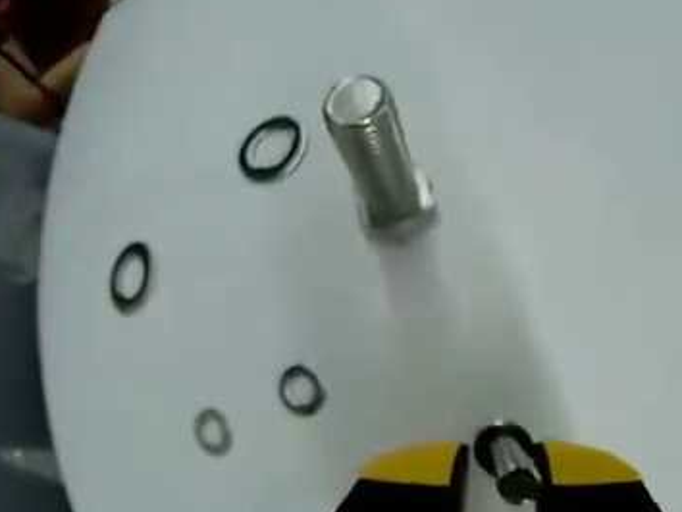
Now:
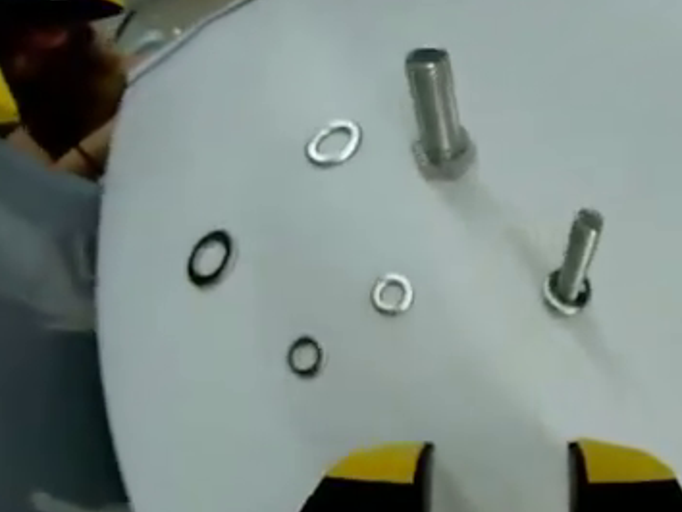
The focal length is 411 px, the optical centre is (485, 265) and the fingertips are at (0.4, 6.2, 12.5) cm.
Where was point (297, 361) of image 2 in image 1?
[205, 430]
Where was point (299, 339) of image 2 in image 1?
[207, 409]
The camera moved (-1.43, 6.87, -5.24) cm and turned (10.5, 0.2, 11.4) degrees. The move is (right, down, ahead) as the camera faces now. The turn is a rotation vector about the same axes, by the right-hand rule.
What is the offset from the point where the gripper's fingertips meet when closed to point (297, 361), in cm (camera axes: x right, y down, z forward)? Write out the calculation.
Match in image 1: (205, 430)
Lens distortion: too large to triangulate
Estimated depth ≈ 16.5 cm
Right of the camera ≈ -8.3 cm
Down from the camera ≈ 4.2 cm
Offset = (right, down, depth) - fingertips = (-8.3, 4.2, 16.5) - (0.4, 6.2, 12.5) = (-8.7, -2.0, 4.0) cm
Would the fingertips close on that exact spot? no
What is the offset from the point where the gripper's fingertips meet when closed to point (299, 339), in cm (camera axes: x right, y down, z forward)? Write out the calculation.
Match in image 1: (207, 409)
Lens distortion: too large to triangulate
Estimated depth ≈ 17.0 cm
Right of the camera ≈ -8.4 cm
Down from the camera ≈ 3.4 cm
Offset = (right, down, depth) - fingertips = (-8.4, 3.4, 17.0) - (0.4, 6.2, 12.5) = (-8.8, -2.8, 4.5) cm
Would the fingertips close on that exact spot? no
